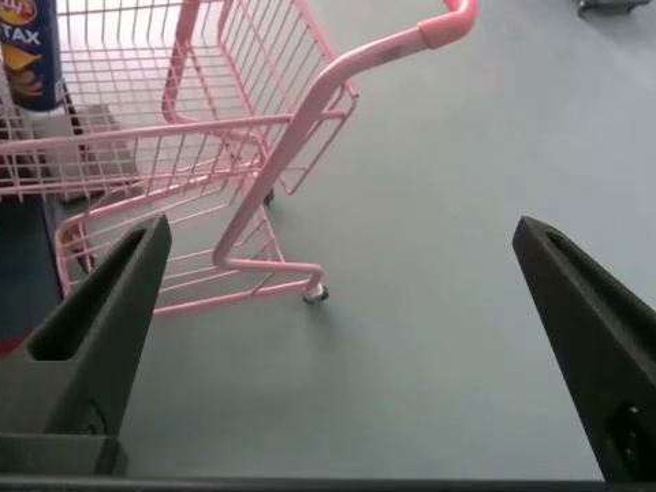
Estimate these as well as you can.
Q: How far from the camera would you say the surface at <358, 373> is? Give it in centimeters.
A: The surface at <358, 373> sits about 123.3 centimetres away.
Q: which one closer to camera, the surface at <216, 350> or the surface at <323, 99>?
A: Going with the surface at <323, 99>.
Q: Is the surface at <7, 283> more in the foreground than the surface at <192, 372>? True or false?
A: True.
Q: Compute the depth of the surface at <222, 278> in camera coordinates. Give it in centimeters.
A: It's 120.6 centimetres away.
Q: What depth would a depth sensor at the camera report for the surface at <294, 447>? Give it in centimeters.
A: Close to 110.4 centimetres.
